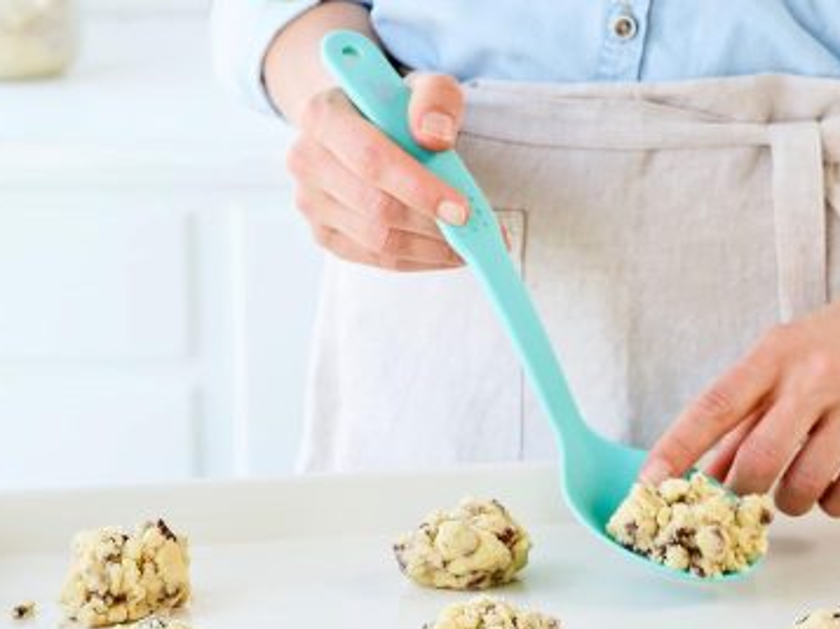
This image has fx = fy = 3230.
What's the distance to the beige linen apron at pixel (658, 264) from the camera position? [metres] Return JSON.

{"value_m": 1.5}

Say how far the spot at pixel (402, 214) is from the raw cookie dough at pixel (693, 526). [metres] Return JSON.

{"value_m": 0.2}

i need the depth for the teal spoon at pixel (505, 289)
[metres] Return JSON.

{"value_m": 1.4}

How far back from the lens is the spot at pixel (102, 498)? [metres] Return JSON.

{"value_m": 1.4}

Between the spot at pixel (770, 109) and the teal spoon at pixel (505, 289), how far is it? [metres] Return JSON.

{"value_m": 0.2}

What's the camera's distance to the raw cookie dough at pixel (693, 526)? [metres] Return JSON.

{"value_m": 1.3}

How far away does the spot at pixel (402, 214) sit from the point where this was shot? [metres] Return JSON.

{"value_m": 1.4}

